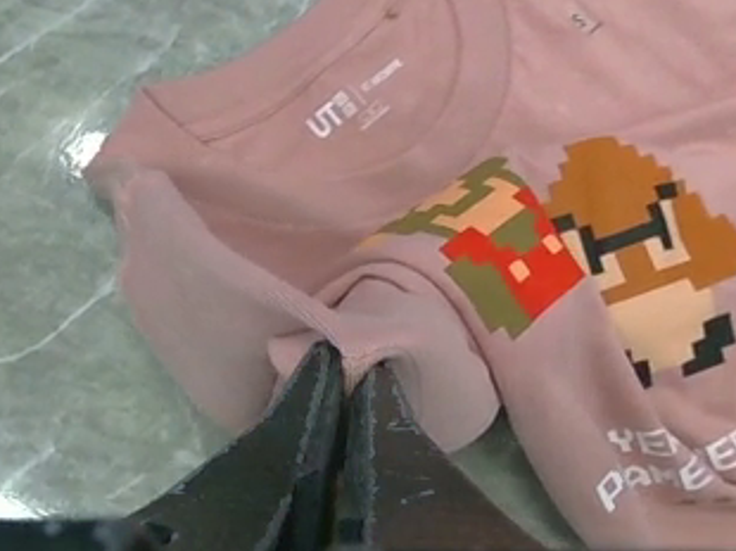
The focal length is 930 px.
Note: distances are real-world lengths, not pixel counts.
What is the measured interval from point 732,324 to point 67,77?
0.996 ft

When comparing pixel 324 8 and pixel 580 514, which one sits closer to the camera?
pixel 580 514

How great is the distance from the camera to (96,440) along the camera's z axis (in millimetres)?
373

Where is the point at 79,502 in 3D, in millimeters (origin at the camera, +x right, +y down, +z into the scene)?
(-113, 89, 369)

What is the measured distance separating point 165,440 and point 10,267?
93mm

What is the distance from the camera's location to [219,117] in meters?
0.381

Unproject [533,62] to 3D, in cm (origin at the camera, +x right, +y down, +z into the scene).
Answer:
(7.5, -9.7, 42.1)

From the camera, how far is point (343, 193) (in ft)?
1.277

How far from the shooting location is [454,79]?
410mm

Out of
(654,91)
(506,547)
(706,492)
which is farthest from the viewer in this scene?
(654,91)

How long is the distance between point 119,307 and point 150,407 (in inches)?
1.66

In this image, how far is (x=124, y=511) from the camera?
1.218 ft

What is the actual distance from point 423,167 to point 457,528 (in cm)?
32.8

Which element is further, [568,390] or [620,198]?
[620,198]

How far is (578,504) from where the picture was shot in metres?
0.341

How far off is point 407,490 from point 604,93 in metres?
0.367

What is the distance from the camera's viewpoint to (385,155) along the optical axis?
1.306ft

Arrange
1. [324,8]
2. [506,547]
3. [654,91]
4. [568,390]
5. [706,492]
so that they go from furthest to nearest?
1. [654,91]
2. [324,8]
3. [706,492]
4. [568,390]
5. [506,547]

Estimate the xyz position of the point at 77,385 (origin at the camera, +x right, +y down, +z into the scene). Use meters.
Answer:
(-0.116, 0.044, 0.374)

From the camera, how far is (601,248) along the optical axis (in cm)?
39.4

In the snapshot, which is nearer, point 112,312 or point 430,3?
point 112,312

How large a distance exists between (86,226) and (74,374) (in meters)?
0.060

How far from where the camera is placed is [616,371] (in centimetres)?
34.3
